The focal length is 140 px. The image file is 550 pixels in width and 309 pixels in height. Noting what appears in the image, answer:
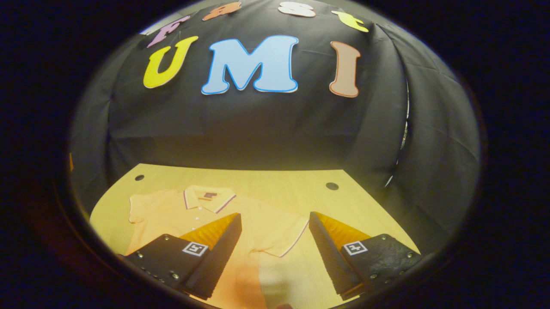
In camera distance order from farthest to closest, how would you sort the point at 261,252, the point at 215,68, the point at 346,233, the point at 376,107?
1. the point at 376,107
2. the point at 215,68
3. the point at 261,252
4. the point at 346,233

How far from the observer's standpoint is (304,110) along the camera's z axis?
478 mm

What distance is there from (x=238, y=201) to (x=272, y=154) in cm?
25.9

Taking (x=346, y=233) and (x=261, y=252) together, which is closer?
(x=346, y=233)

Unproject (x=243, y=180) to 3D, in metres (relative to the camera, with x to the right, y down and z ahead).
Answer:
(-0.122, 0.099, 0.514)

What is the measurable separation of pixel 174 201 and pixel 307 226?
41.2 centimetres

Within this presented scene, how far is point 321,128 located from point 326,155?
144mm

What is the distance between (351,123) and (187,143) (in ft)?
2.346

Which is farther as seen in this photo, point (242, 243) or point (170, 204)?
point (170, 204)

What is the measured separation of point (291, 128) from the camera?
0.514 meters

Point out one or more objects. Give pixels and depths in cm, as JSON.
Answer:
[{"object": "pale yellow polo shirt", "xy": [253, 227], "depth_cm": 30.9}, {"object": "wooden table", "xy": [275, 182], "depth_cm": 52.0}]

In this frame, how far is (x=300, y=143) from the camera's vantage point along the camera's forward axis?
551mm

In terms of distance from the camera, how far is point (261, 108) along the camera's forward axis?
0.463 metres

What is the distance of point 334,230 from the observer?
0.098 m

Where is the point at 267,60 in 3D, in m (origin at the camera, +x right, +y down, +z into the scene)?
(-0.026, -0.395, 0.369)

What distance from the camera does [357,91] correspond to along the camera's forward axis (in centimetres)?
43.8

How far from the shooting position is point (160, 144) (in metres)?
0.477

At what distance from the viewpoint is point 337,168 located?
636 millimetres
